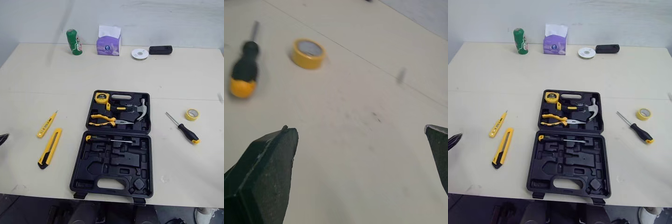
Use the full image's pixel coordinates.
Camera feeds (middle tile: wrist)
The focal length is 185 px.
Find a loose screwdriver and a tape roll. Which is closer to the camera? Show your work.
Loose screwdriver: at (244, 70), depth ≈ 19.2 cm
Tape roll: at (309, 53), depth ≈ 26.4 cm
Comparison: 19.2 < 26.4
Answer: loose screwdriver
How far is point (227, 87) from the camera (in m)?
0.197
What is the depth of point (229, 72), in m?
0.209
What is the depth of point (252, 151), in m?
0.067
